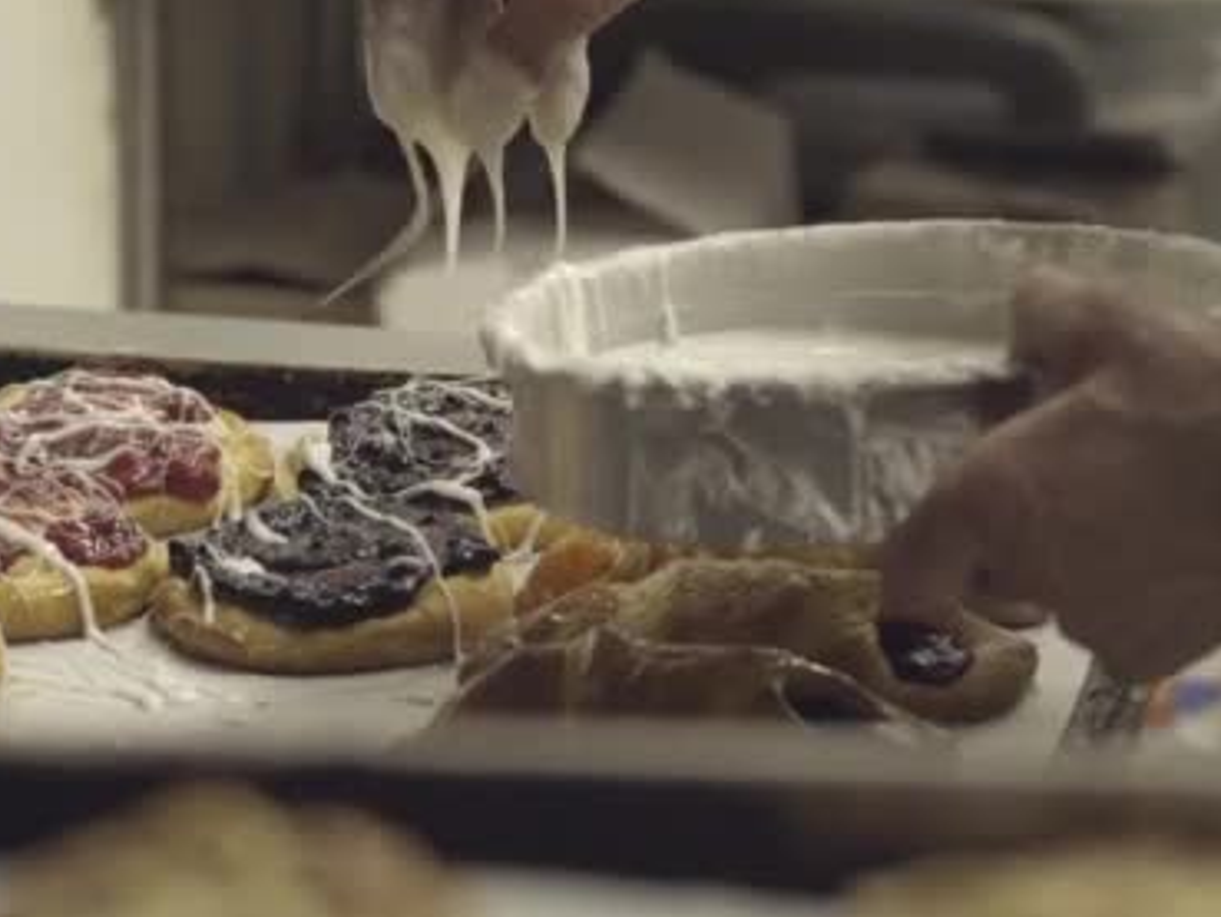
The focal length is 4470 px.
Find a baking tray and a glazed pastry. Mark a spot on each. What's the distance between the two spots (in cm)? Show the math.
Baking tray: at (213, 690), depth ≈ 144.6 cm
Glazed pastry: at (756, 620), depth ≈ 139.3 cm
Difference in the image plane ≈ 17.3 cm
Depth difference = 144.6 − 139.3 = 5.3 cm
Straight-line distance = √(difference in the image plane² + depth difference²) = √(17.3² + 5.3²) = 18.1 cm
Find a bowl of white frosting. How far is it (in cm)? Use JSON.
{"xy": [802, 369], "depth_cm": 131.9}
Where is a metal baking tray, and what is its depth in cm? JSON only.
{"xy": [210, 365], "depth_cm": 164.1}
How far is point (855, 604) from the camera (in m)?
1.40
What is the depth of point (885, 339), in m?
1.40
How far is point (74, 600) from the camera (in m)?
1.48
